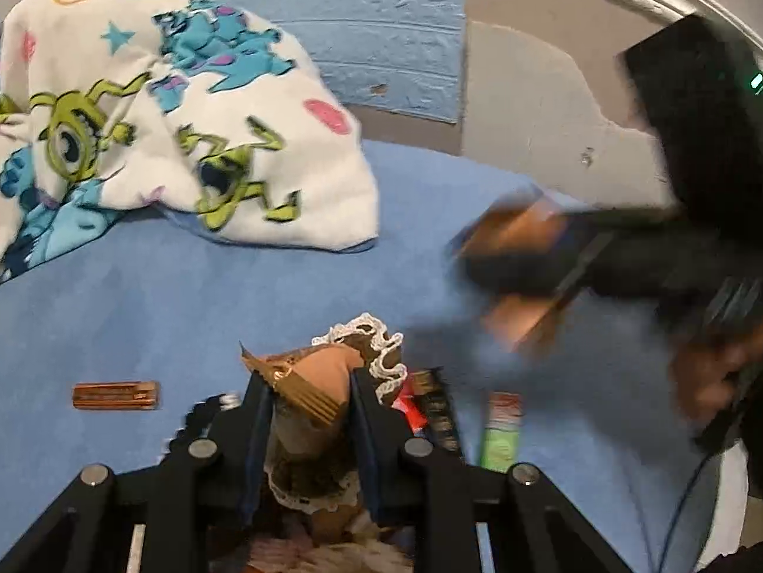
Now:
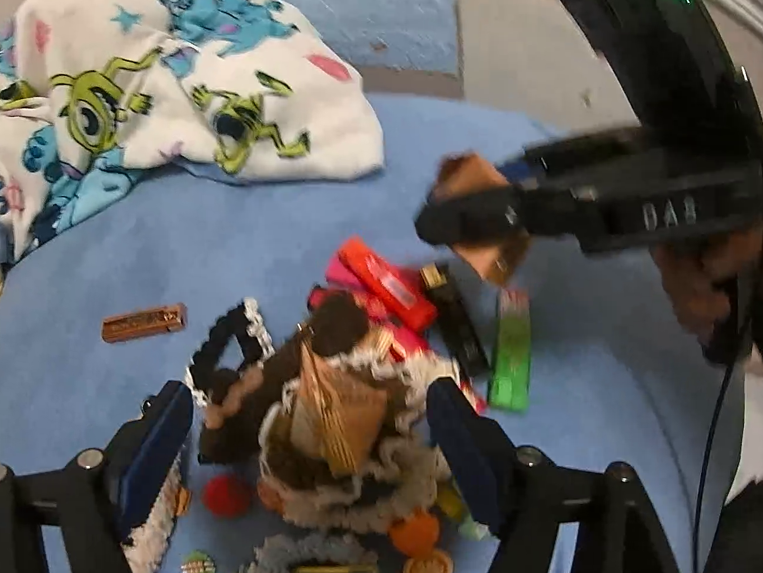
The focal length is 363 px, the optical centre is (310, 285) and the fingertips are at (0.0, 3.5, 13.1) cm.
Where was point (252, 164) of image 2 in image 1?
[235, 224]
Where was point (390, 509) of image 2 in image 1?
out of view
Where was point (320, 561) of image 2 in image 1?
out of view
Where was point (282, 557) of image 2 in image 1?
out of view
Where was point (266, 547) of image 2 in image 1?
out of view
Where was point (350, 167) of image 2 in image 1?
[342, 235]
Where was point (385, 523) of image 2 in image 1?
out of view
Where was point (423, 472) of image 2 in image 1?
out of view
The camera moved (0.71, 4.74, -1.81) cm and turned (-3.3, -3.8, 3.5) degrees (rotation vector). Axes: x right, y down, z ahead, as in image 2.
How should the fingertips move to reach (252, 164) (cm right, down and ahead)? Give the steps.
Same point in image 1: (235, 224)
Lens distortion: too large to triangulate
Depth ≈ 32.9 cm
Right of the camera ≈ -5.6 cm
Down from the camera ≈ -11.5 cm
Offset = (right, down, depth) - fingertips = (-5.6, -11.5, 32.9) - (0.0, 3.5, 13.1) = (-5.6, -15.0, 19.8) cm
Between the fingers? no
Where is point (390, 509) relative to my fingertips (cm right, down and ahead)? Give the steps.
Same point in image 1: out of view, so can't triangulate
Depth ≈ 14.4 cm
Right of the camera ≈ 3.8 cm
Down from the camera ≈ 10.5 cm
Offset = (right, down, depth) - fingertips = (3.8, 10.5, 14.4) - (0.0, 3.5, 13.1) = (3.8, 7.0, 1.3) cm
Between the fingers? no
